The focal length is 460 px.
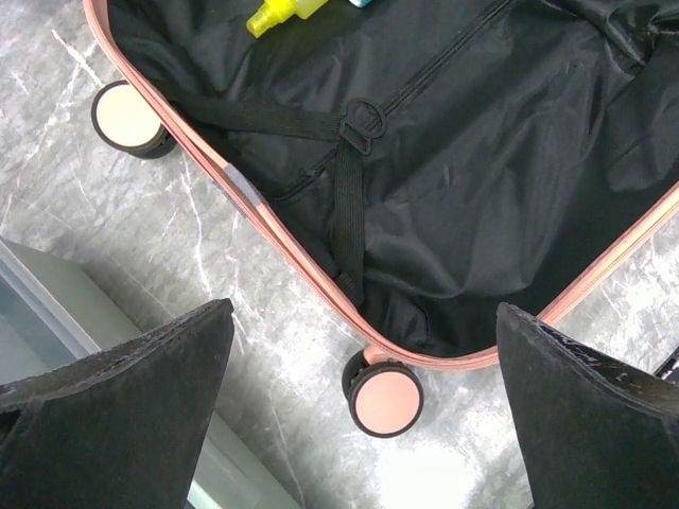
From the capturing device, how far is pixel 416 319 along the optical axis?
30.4cm

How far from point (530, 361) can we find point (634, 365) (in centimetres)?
32.6

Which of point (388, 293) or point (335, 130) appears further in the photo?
point (335, 130)

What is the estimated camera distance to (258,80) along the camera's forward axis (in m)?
0.402

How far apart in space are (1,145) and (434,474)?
1.532 feet

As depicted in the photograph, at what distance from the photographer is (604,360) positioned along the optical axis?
0.092m

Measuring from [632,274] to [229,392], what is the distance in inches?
13.95

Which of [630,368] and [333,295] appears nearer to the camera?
[630,368]

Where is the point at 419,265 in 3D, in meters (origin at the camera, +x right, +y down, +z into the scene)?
(0.065, 0.009, 0.364)

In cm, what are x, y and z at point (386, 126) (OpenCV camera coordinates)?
(4.2, -11.0, 39.4)

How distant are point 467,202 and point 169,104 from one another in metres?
0.230

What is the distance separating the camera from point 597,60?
36.9 cm

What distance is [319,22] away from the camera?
0.403 meters

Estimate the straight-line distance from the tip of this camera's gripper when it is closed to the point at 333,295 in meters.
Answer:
0.125

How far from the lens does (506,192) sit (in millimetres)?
363

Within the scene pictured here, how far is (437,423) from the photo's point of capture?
1.205 feet

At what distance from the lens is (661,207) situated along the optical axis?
26.4 cm

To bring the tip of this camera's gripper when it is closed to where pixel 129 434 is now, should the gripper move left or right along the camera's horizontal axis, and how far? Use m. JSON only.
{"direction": "left", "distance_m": 0.049}

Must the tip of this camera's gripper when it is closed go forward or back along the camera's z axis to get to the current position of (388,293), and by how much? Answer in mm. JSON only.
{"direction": "forward", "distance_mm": 183}

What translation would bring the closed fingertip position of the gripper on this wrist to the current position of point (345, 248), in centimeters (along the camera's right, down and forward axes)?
(-0.2, -2.3, 20.3)

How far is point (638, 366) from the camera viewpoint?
0.359 metres

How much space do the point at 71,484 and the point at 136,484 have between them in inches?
0.85

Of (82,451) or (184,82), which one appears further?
(184,82)

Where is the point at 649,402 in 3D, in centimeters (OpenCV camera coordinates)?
(5.0, 2.4, 6.8)

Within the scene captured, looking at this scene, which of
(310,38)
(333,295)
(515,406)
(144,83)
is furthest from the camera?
(310,38)

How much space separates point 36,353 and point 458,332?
261mm

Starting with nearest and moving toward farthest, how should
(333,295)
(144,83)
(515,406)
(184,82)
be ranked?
(515,406) < (333,295) < (144,83) < (184,82)
